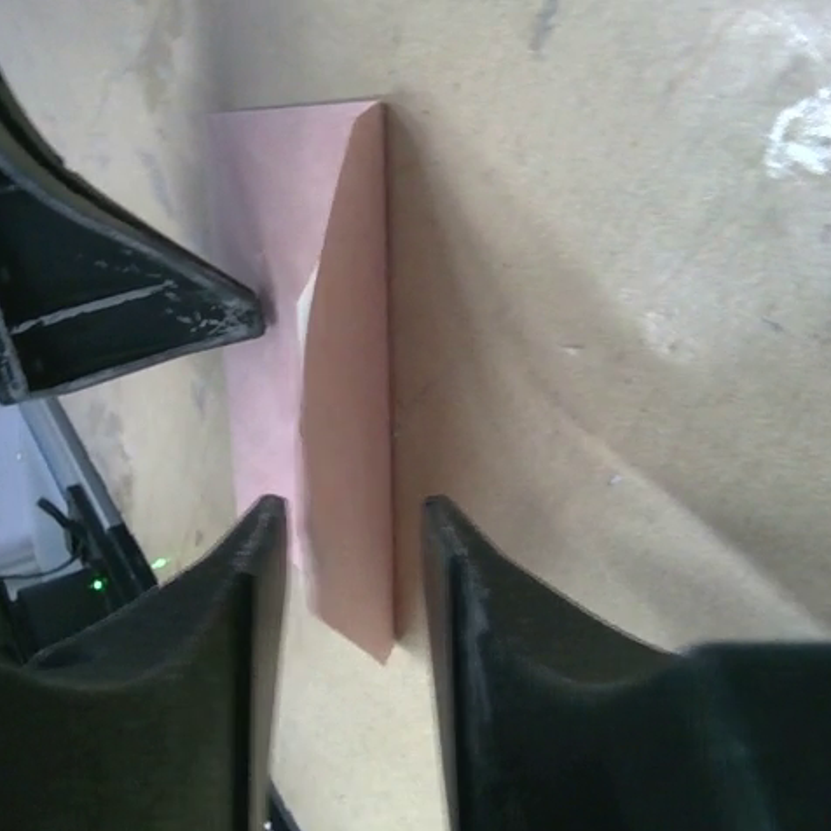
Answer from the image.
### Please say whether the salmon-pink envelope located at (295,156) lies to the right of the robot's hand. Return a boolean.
false

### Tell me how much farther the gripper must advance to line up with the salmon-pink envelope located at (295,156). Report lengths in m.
~0.128m

